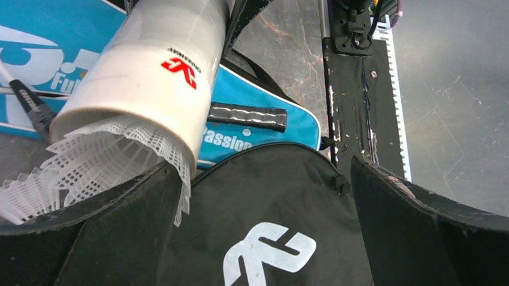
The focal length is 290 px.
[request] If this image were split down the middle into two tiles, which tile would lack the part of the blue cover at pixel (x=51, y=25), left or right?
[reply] right
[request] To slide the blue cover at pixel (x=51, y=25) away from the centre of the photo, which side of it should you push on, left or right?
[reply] right
